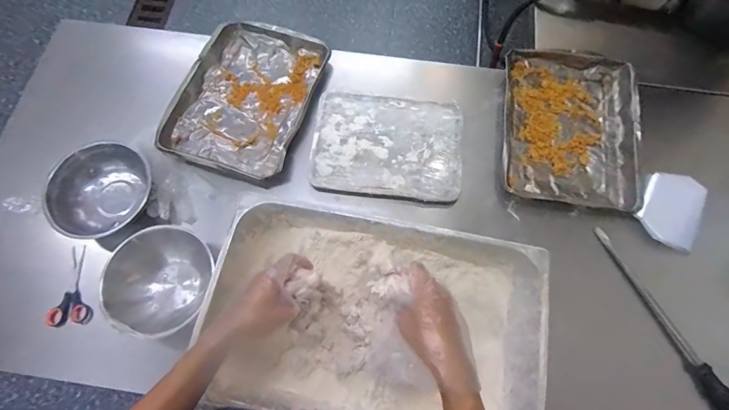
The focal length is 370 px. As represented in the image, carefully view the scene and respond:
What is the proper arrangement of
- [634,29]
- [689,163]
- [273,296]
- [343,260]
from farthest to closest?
[689,163] > [634,29] > [343,260] > [273,296]

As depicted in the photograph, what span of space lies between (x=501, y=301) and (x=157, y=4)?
2407mm

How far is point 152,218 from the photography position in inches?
29.04

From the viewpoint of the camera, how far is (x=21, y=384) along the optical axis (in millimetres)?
637

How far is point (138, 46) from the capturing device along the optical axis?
1009mm

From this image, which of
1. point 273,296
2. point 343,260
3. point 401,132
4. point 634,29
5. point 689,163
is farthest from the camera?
point 689,163

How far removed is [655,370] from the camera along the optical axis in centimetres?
70.2

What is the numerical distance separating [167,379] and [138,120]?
96.1cm

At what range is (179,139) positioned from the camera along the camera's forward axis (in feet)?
2.627

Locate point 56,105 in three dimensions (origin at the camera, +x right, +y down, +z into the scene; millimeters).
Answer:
(-797, -257, 955)

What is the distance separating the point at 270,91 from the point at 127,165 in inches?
13.67

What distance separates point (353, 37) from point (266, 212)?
1677 mm

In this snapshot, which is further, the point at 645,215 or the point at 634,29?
the point at 634,29

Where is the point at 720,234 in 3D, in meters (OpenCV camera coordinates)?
(0.922, 0.076, 0.954)

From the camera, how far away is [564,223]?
79.0 cm

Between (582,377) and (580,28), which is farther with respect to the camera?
(580,28)

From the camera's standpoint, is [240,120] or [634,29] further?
[634,29]

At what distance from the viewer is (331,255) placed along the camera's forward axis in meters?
0.704

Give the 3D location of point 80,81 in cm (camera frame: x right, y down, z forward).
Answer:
(-74.2, -32.3, 96.4)

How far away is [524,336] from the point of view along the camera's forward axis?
59.5 centimetres

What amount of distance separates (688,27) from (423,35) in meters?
1.239

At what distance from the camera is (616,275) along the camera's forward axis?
728 mm

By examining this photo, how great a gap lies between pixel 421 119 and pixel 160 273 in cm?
62.1
